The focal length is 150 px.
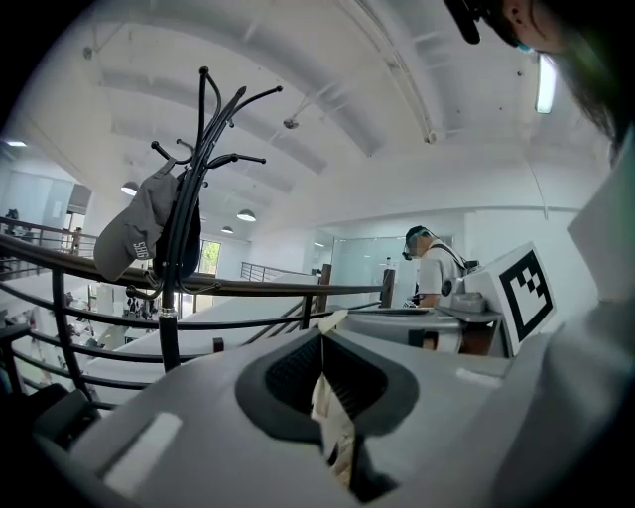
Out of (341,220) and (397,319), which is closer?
(397,319)

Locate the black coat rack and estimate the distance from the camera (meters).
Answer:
(184,199), 0.280 meters

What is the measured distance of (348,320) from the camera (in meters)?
0.123

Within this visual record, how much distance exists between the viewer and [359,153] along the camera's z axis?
8.498ft

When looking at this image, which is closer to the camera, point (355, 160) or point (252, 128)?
point (252, 128)

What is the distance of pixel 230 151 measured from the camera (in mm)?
2818

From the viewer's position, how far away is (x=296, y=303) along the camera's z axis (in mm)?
2790

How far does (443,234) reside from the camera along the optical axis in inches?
126.89

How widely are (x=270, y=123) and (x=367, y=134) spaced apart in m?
1.808

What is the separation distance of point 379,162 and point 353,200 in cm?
93.5

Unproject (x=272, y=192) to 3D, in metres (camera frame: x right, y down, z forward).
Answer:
(-1.494, -2.020, 4.451)

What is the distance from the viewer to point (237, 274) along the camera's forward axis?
6.193 m

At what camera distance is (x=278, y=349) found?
71mm

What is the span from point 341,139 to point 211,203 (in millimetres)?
4868

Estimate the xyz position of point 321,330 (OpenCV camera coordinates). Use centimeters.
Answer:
(0.2, 5.6, 10.5)

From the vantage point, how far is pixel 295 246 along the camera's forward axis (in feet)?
13.717

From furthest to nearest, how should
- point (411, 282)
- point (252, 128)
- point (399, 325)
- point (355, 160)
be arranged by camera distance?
point (411, 282)
point (355, 160)
point (252, 128)
point (399, 325)

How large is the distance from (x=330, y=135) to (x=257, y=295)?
302.3cm

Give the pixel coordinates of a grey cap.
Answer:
(135, 234)
